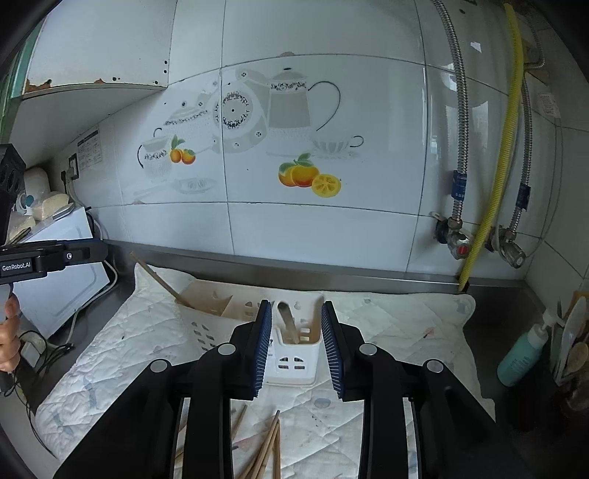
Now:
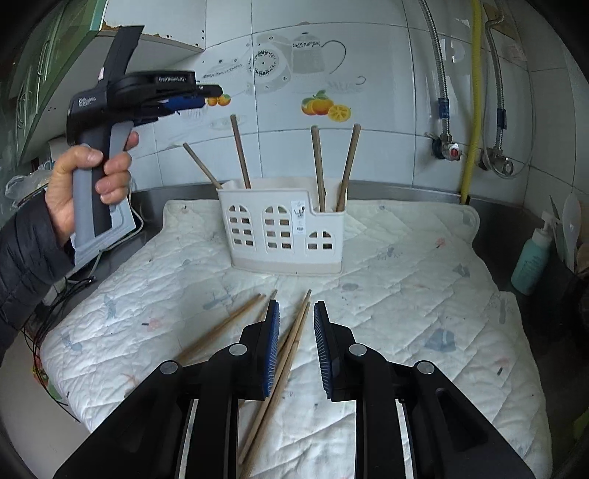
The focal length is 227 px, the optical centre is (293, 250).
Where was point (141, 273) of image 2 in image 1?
[115, 354]
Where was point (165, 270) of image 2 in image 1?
[138, 357]
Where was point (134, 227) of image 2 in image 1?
[108, 281]
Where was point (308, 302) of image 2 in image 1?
[278, 421]
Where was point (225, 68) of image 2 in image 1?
[188, 114]
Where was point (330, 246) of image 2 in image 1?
[303, 367]
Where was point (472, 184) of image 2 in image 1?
[474, 268]
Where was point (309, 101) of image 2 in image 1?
[288, 167]
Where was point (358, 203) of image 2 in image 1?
[342, 295]
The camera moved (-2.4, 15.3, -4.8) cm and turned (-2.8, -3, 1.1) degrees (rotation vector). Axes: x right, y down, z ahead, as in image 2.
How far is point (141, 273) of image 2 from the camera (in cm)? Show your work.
In image 1: (115, 354)
Lens distortion: too large to triangulate
Depth ≈ 38.9 cm
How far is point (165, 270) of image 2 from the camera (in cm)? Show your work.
In image 1: (138, 357)
Lens distortion: too large to triangulate
Depth ≈ 39.3 cm
